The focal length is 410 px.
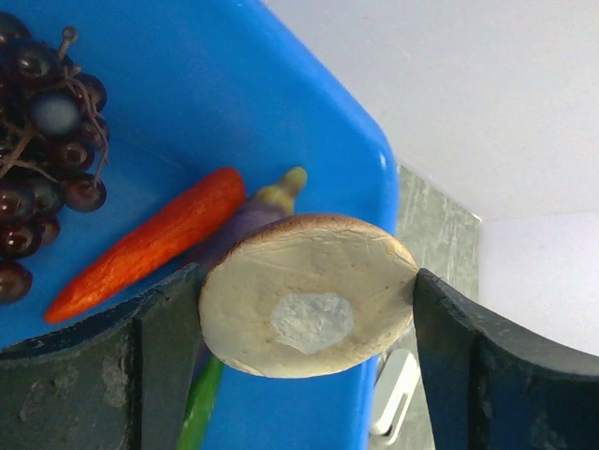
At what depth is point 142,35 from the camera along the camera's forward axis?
7.58 inches

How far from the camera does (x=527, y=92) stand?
35.5 centimetres

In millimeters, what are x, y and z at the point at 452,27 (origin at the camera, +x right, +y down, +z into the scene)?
(112, -145, 289)

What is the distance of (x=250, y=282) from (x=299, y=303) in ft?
0.06

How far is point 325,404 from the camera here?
0.22 m

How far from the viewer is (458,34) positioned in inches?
11.56

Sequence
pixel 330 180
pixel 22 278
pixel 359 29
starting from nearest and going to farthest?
pixel 22 278
pixel 330 180
pixel 359 29

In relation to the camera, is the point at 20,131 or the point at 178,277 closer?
the point at 178,277

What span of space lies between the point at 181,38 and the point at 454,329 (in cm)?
17.5

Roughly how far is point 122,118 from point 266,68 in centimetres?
9.8

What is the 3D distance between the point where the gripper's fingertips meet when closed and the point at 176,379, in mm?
57

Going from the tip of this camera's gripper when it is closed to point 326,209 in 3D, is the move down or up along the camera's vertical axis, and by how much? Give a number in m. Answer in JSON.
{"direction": "up", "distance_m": 0.029}

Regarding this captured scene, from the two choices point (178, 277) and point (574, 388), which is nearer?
point (574, 388)

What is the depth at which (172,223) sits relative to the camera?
0.25 meters

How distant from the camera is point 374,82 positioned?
1.212ft

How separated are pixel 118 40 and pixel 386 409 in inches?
15.71

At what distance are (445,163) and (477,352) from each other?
19.56 inches

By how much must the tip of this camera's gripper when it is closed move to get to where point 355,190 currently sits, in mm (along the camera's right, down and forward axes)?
(33, -41, 117)

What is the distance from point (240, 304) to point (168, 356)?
0.03 metres

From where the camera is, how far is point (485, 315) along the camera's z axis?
3.76 inches

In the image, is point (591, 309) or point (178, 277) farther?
point (591, 309)

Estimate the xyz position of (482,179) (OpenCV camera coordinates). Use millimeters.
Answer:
(272, -67, 582)

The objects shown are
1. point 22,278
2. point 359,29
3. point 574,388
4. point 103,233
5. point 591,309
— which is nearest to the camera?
point 574,388

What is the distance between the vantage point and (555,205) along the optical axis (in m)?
0.67

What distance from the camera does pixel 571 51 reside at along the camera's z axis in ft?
0.97

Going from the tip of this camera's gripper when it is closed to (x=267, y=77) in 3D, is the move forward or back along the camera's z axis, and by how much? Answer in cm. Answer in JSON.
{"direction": "forward", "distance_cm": 6.0}

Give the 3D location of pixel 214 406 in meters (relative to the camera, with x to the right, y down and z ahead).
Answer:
(-0.055, 0.118, 0.265)
